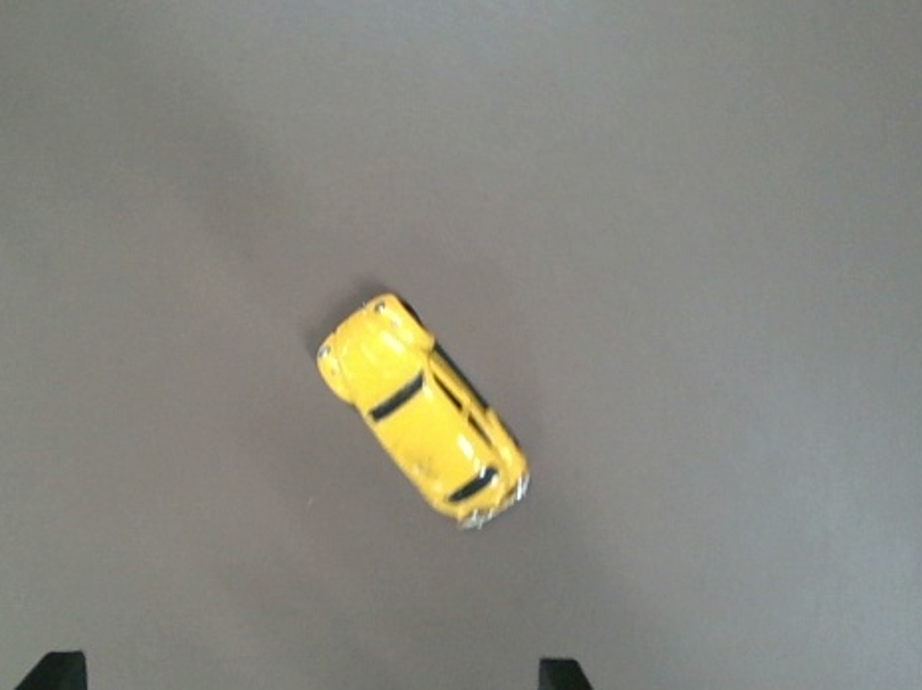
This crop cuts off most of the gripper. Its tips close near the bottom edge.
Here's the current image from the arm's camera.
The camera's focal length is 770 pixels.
[request] Do I correct left or right to get aligned with the yellow beetle car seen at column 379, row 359?
[reply] right
[request] How far must you still advance to be level with the yellow beetle car? Use millimetres.
[reply] 157
[request] To aim straight at the yellow beetle car, how far up or down in the gripper's frame should the gripper travel? Use millimetres. Count up as positive.
[reply] +56
